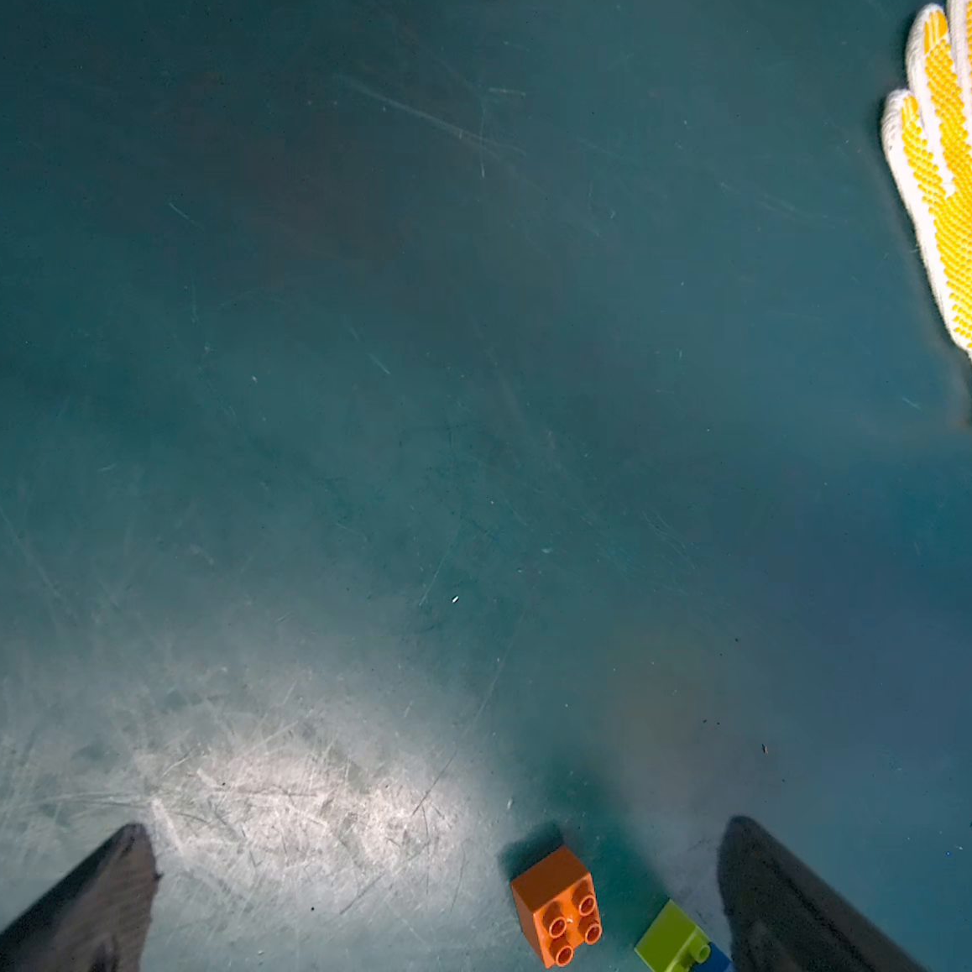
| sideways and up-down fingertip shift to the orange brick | right by 5.1 cm and down by 16.5 cm |
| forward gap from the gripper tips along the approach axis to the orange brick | 8.3 cm |
